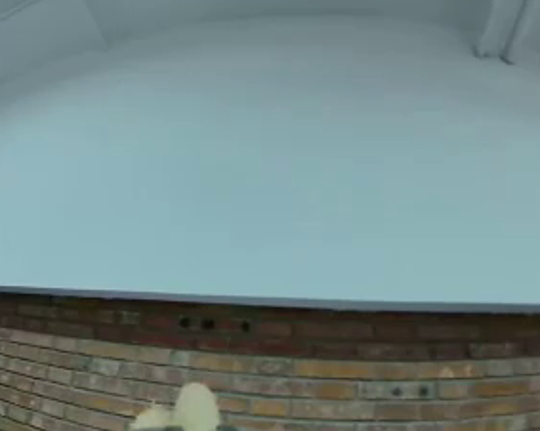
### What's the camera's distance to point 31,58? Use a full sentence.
The distance from the camera to point 31,58 is 60.7 in.

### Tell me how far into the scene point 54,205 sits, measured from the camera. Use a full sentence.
Seen from the camera, point 54,205 lies at a depth of 36.2 in.

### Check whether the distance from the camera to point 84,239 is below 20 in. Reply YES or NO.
NO

